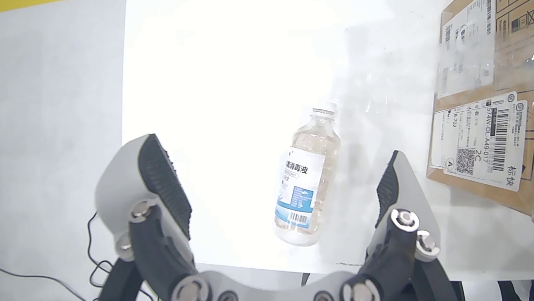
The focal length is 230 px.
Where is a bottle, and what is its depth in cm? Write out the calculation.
Pixel: (308, 175)
Opposite edges: (292, 243), (324, 104)
Apparent size = sqrt((324 - 292)**2 + (243 - 104)**2) = 143 px
Physical size ~ 17.7 cm
Distance from the camera = focal length * physical size / apparent size = 230 * 17.7 / 143 = 28.5 cm
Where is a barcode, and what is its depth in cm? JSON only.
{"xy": [498, 160], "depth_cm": 19.0}
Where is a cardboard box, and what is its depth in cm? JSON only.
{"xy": [501, 65], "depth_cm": 19.5}
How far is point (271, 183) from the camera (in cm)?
34.3
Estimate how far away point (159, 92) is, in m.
0.355
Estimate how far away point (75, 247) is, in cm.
102.8
